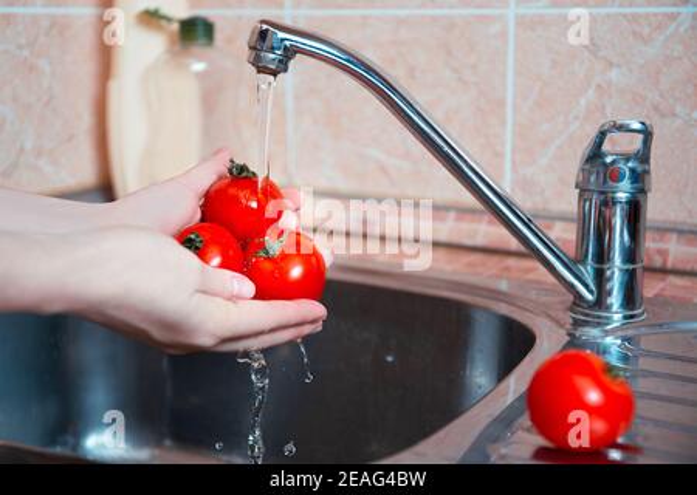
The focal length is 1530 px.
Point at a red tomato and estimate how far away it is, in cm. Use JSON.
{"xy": [580, 402], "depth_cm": 83.0}
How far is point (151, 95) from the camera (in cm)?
129.4
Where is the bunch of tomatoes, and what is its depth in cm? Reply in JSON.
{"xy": [254, 237], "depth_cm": 107.3}
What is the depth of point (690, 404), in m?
0.906
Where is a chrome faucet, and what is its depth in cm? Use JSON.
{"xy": [595, 181], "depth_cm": 100.5}
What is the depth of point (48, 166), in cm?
127.2
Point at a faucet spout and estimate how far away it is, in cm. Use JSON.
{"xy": [431, 135], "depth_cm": 98.0}
